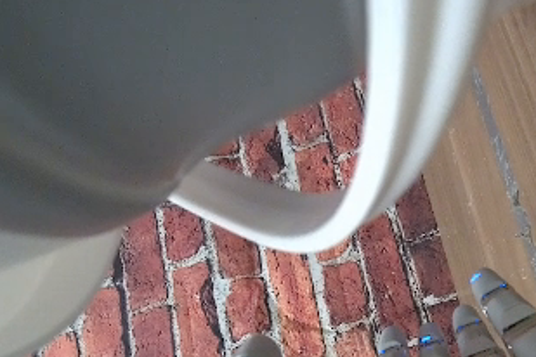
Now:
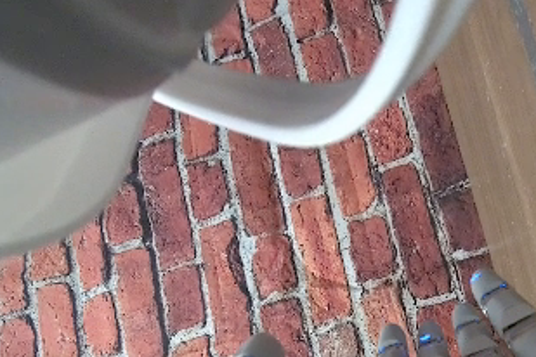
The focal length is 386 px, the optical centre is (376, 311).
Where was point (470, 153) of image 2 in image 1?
[439, 206]
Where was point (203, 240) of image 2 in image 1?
[176, 281]
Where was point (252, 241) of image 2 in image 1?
[226, 283]
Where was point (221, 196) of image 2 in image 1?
[196, 238]
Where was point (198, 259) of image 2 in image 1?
[170, 299]
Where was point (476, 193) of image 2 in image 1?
[445, 242]
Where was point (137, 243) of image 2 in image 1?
[107, 282]
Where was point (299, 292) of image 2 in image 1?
[272, 334]
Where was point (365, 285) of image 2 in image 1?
[338, 328]
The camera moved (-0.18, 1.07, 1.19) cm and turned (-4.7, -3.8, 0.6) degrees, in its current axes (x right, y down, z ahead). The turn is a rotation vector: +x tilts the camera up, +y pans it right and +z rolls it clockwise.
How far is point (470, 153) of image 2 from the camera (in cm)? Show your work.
In image 1: (439, 206)
Lens distortion: small, but non-square pixels can throw off triangulation
Depth ≈ 49.1 cm
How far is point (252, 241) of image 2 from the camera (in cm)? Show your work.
In image 1: (226, 283)
Lens distortion: small, but non-square pixels can throw off triangulation
Depth ≈ 56.3 cm
